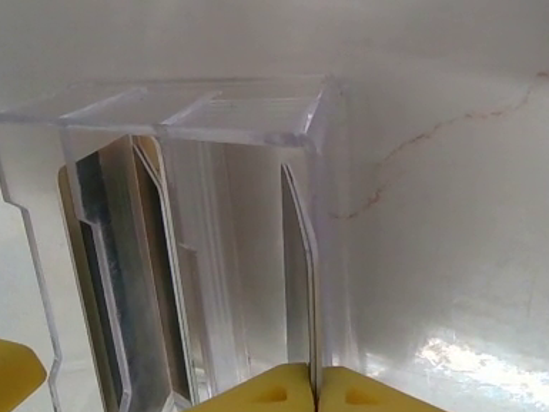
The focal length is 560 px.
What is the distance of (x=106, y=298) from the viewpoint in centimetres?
14.1

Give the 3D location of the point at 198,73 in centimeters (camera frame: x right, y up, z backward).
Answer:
(-2.2, 3.9, -16.4)

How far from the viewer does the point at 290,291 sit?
165mm

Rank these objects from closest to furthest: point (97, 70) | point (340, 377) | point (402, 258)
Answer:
point (340, 377) < point (402, 258) < point (97, 70)

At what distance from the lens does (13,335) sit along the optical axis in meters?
0.251

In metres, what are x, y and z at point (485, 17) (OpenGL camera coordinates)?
(0.048, 0.043, -0.124)

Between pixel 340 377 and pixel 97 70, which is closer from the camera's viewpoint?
pixel 340 377

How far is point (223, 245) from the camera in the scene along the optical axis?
0.557ft

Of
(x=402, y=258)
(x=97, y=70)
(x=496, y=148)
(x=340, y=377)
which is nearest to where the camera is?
(x=340, y=377)

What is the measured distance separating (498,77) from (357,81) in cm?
3.5

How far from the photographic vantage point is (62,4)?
179 mm

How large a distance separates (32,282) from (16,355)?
9.2 cm

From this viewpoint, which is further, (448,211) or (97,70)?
(97,70)

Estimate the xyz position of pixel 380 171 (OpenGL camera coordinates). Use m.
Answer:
(0.028, 0.009, -0.148)

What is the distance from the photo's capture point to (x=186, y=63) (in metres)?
0.165

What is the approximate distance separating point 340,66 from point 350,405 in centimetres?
9.3

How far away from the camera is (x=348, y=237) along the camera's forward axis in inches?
6.23

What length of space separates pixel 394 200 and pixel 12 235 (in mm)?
158

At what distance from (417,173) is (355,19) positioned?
42 millimetres

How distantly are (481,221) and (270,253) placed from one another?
0.201 ft

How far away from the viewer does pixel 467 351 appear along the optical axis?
153 mm

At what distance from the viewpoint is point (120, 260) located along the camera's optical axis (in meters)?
0.142
